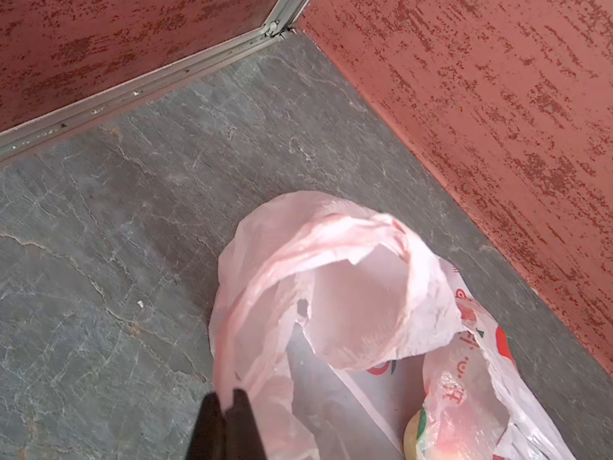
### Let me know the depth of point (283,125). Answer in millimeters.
521 mm

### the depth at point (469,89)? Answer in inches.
24.4 in

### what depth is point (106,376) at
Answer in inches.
11.2 in

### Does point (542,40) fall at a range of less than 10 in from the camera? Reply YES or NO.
NO

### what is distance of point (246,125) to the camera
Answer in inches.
18.8 in

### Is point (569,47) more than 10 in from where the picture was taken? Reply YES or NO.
YES

